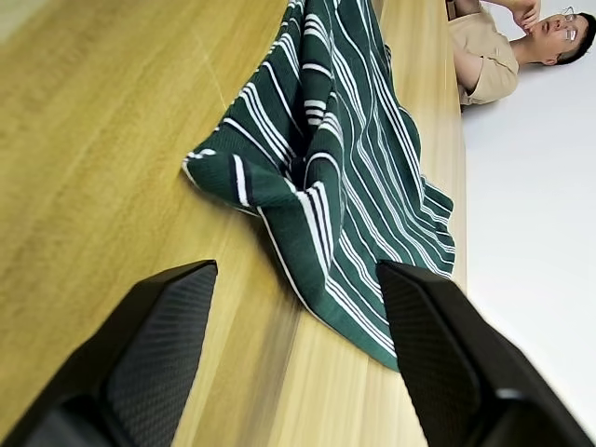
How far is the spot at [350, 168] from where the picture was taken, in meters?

0.247m.

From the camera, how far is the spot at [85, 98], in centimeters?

10.8cm.

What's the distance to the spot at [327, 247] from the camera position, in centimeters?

16.1cm.

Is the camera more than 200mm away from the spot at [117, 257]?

No.

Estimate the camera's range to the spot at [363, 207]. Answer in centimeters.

26.0cm.

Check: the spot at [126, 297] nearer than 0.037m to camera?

No.

